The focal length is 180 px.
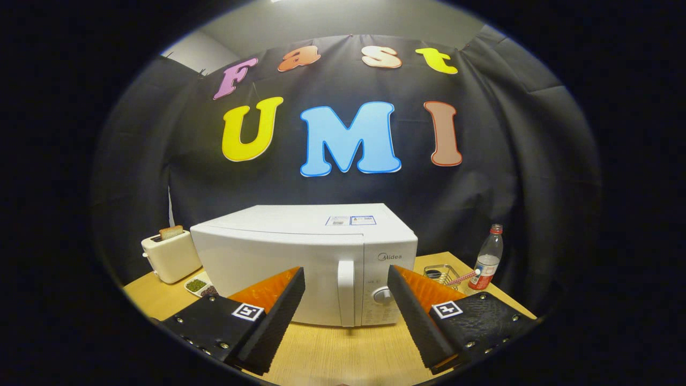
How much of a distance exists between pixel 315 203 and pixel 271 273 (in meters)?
0.418

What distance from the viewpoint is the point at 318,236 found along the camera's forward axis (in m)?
0.223

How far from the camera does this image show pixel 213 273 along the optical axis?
0.738ft

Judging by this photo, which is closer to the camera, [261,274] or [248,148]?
[261,274]

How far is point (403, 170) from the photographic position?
57.3 centimetres

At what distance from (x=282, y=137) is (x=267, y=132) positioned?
0.247ft

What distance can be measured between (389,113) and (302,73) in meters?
0.451

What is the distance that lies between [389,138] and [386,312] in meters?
0.572

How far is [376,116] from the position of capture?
556 millimetres

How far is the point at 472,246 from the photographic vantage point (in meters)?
0.554

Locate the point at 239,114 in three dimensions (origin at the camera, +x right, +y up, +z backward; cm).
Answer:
(-47.9, 43.3, -57.6)

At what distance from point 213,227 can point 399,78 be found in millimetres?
821

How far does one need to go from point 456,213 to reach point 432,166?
0.717ft

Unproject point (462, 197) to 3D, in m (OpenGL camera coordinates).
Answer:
(0.421, 0.013, -0.549)

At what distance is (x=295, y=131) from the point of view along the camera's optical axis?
59.0 cm

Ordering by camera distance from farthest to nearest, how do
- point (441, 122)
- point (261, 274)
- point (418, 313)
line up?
point (441, 122), point (261, 274), point (418, 313)

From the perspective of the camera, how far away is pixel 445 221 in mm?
569

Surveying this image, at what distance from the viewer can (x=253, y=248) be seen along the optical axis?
8.20 inches

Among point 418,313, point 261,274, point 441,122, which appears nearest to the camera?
point 418,313

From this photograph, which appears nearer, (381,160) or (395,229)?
(395,229)

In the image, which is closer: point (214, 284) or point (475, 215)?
point (214, 284)

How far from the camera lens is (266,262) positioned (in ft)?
0.694

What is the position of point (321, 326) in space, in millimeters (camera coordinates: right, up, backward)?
(-53, -288, -258)
